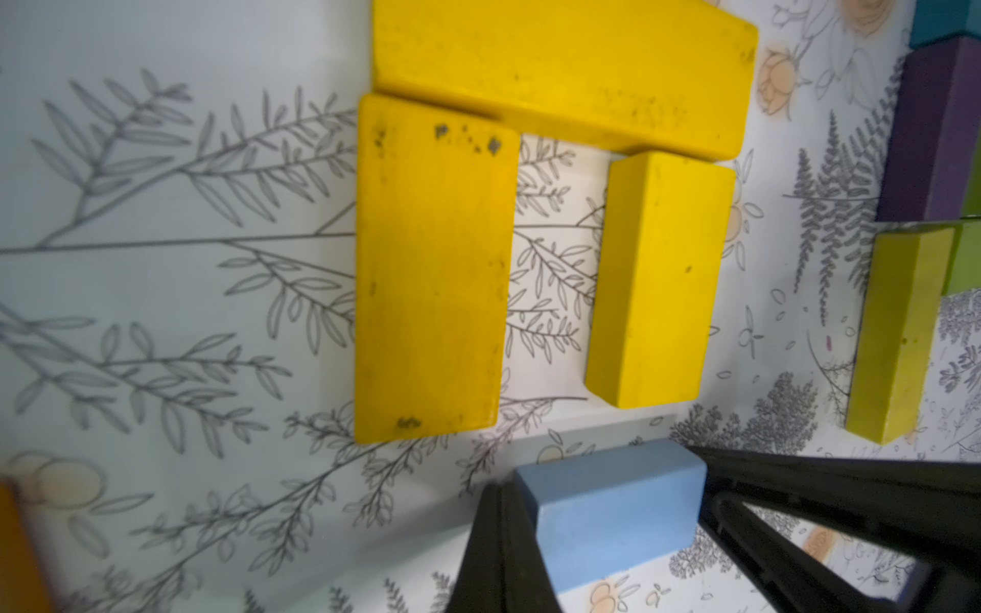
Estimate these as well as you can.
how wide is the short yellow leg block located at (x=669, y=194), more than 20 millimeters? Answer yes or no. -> Yes
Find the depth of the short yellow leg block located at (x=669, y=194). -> 83 millimeters
